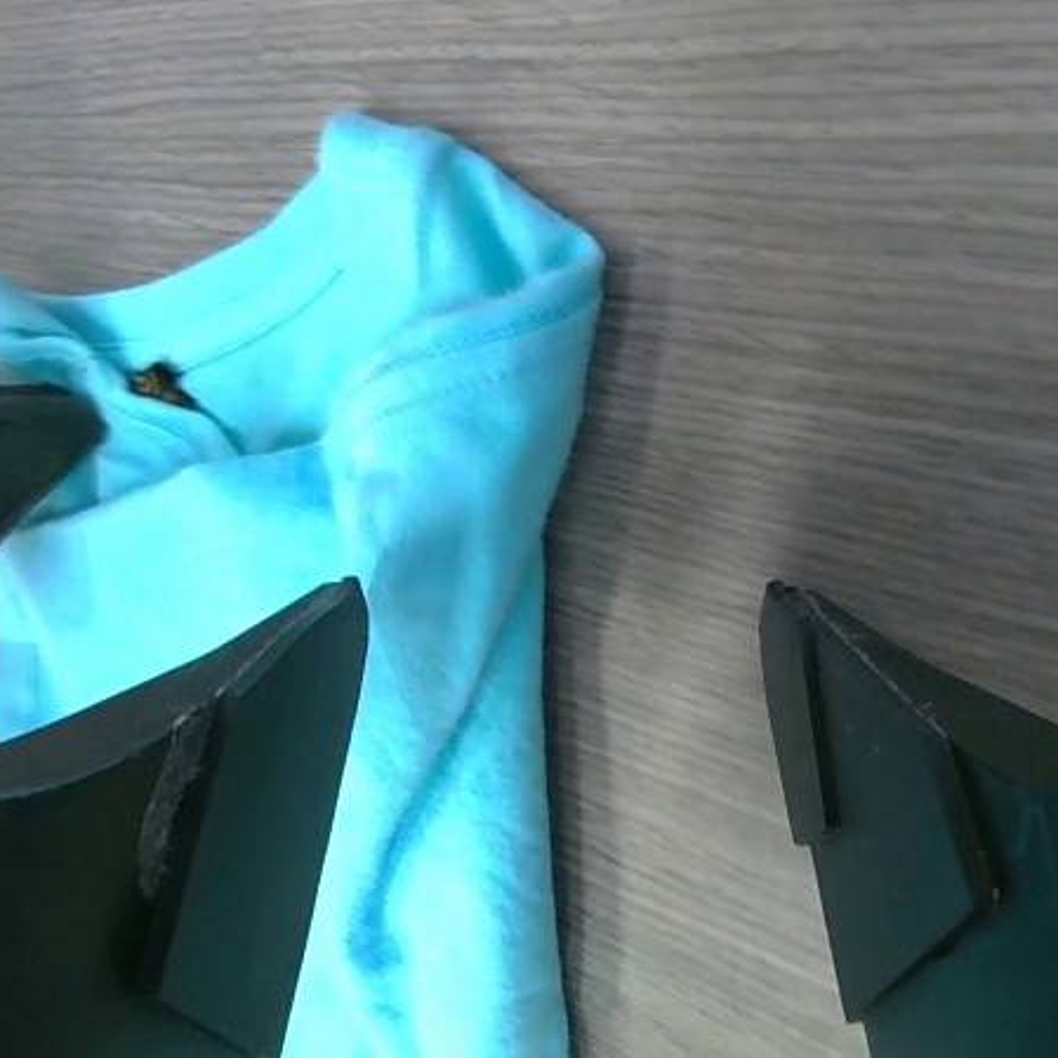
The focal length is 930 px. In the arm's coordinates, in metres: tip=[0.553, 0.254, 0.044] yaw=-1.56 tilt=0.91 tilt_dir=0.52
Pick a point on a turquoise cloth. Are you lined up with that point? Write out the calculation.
Turquoise cloth: pixel (380, 352)
Spot straight below the gripper: (629, 579)
Error right in the image ≈ -0.035 m
Error up in the image ≈ 0.040 m
Image right, in the arm's axes = (cos(yaw), sin(yaw)) = (cos(-1.56), sin(-1.56)) = (0.011, -1.000)
Image up, in the arm's axes = (-sin(yaw), cos(yaw)) = (1.000, 0.011)
Move = error right × image right + error up × image up = -0.035 × (0.011, -1.000) + 0.040 × (1.000, 0.011) = (0.040, 0.035) m
Goal = tip + move = (0.553, 0.254) + (0.040, 0.035) = (0.593, 0.289) m
Length of the move = √(0.040² + 0.035²) = 0.053 m
Lined up (within 0.02 m)? 0.053 ≥ 0.02, so no
